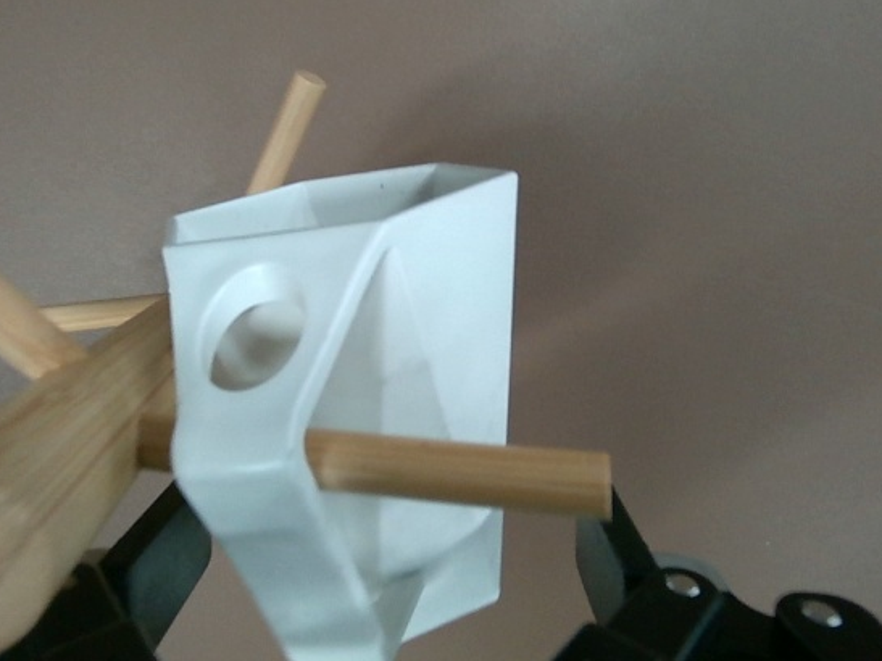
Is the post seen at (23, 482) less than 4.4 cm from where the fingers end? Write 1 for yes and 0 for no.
0

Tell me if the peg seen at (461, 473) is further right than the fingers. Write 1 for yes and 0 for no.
1

